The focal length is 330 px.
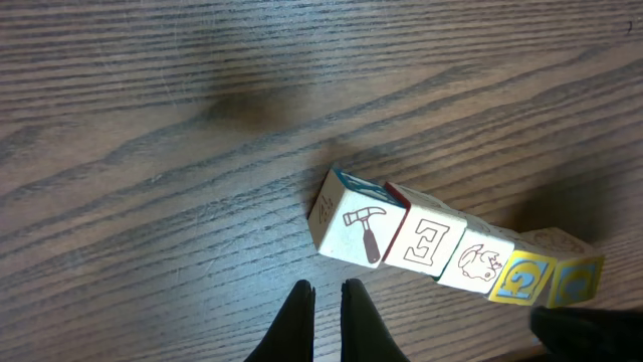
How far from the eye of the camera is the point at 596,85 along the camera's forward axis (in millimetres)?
166

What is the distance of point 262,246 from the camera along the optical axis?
162 mm

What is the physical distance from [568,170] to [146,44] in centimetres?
21.8

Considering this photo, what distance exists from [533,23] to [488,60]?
1.03 inches

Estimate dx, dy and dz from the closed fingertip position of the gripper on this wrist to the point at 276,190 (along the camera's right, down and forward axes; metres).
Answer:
(-0.020, -0.030, 0.058)

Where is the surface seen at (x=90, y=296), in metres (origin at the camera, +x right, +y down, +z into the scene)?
(-0.110, 0.054, 0.154)

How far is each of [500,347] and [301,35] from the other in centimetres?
23.4

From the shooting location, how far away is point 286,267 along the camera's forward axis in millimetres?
168

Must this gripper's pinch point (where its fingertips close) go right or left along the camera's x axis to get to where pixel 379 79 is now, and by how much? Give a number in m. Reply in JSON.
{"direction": "right", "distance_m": 0.026}

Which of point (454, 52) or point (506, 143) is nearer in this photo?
point (454, 52)

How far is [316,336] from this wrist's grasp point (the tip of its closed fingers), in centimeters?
10.8

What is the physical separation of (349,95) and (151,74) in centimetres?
8.1

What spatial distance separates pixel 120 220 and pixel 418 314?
0.555 ft

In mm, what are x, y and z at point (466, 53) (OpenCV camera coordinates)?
(66, -58, 148)

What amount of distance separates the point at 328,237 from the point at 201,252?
0.066 metres

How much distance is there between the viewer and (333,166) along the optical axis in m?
0.154

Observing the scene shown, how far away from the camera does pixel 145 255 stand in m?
0.152

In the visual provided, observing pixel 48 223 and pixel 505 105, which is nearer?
pixel 48 223

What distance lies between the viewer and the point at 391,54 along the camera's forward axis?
0.466 feet

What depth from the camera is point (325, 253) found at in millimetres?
135

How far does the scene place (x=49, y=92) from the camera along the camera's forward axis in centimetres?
12.3

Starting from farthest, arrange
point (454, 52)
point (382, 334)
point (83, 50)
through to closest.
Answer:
point (454, 52)
point (83, 50)
point (382, 334)

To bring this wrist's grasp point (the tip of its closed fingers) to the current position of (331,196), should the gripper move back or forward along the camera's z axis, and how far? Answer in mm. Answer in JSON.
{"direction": "forward", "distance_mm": 45}

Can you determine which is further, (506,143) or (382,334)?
(506,143)

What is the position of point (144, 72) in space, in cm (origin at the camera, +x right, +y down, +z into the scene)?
(-7.0, -4.2, 12.7)

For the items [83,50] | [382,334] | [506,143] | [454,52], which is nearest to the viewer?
[382,334]

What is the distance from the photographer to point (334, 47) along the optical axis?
137mm
